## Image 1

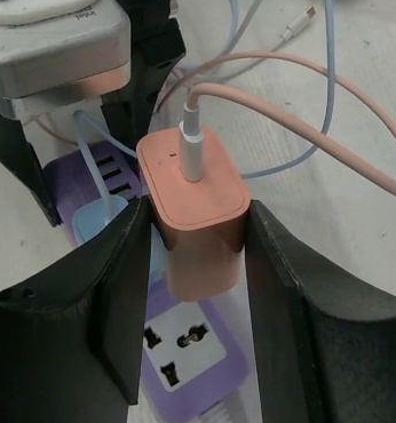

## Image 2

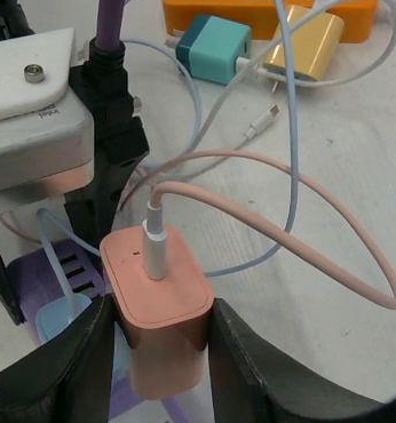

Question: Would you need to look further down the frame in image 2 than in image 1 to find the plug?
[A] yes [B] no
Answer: A

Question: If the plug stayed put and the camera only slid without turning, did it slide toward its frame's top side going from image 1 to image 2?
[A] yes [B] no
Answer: A

